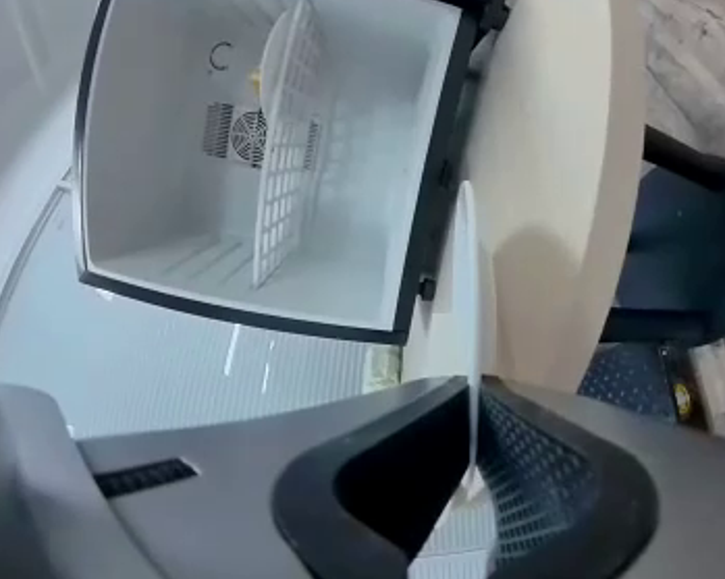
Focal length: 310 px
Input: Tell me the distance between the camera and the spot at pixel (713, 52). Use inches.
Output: 13.1 inches
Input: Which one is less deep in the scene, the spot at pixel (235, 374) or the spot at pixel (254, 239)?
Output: the spot at pixel (254, 239)
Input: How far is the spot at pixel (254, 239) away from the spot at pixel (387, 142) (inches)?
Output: 11.3 inches
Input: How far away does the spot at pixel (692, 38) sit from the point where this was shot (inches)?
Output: 15.1 inches
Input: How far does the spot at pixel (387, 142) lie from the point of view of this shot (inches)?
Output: 19.4 inches
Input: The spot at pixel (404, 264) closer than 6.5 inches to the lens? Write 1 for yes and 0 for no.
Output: 0
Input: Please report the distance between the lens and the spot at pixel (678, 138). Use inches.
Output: 20.6 inches
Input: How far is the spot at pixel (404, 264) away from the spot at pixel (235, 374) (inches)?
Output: 37.6 inches
